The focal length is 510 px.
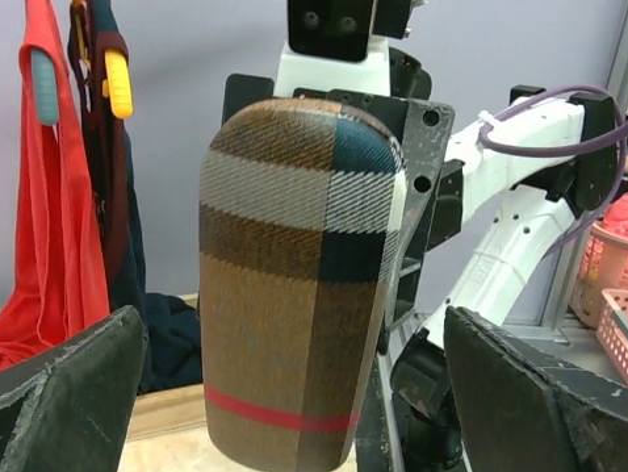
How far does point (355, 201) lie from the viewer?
140 millimetres

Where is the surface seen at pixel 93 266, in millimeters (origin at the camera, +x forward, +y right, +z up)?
(461, -202, -28)

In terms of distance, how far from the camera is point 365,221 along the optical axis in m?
0.142

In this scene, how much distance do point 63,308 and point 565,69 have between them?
70.9 cm

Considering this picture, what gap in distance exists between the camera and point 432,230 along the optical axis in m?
0.367

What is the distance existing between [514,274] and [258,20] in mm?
476

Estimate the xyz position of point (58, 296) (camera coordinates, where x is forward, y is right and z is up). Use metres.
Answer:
(0.477, -0.245, -0.058)

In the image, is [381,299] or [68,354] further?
[381,299]

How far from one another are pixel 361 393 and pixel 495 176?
299 mm

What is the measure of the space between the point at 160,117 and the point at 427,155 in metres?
0.608

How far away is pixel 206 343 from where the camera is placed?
18.0 cm

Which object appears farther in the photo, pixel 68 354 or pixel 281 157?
pixel 281 157

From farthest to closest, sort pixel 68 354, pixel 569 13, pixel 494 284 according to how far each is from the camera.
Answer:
pixel 569 13
pixel 494 284
pixel 68 354

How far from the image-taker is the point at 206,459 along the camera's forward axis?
0.568 m

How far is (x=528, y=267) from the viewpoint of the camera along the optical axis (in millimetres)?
520

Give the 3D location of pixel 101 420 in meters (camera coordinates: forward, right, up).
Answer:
(0.111, -0.048, -0.041)

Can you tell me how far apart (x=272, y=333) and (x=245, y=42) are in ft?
2.103

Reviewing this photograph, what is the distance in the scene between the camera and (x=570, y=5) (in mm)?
700

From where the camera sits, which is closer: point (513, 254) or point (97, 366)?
point (97, 366)

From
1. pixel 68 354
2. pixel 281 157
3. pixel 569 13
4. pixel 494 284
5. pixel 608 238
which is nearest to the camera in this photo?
pixel 68 354

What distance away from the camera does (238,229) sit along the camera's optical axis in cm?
14.7

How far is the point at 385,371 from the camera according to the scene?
728 mm

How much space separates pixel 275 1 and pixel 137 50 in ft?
0.672
